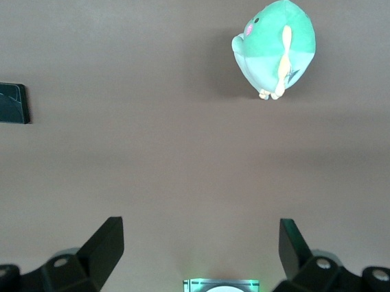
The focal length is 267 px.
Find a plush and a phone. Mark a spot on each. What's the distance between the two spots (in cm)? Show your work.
Plush: at (274, 45), depth ≈ 35.0 cm
Phone: at (12, 103), depth ≈ 54.8 cm
Gap in the image plane ≈ 50.9 cm
Depth gap = 54.8 − 35.0 = 19.8 cm
Total distance = √(gap in the image plane² + depth gap²) = √(50.9² + 19.8²) = 54.6 cm
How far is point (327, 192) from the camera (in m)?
0.605
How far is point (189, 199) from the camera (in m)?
0.618
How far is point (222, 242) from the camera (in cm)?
64.8
